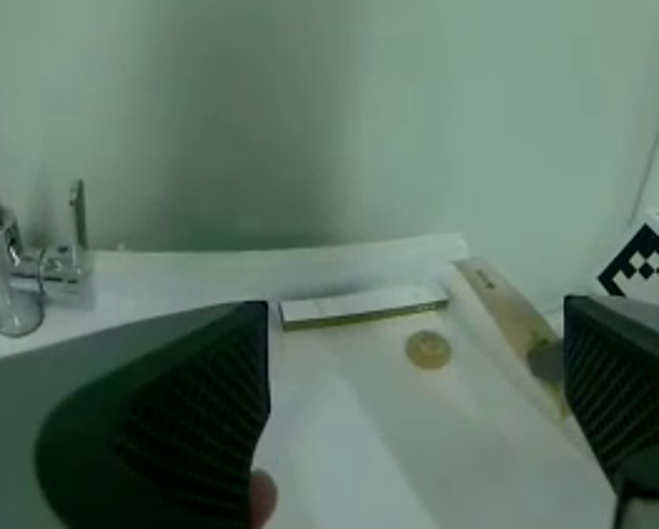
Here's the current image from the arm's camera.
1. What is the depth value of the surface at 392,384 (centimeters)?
39.0 centimetres
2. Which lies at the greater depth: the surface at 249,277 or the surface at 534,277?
The surface at 534,277
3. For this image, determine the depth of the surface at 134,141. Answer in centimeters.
45.5 centimetres
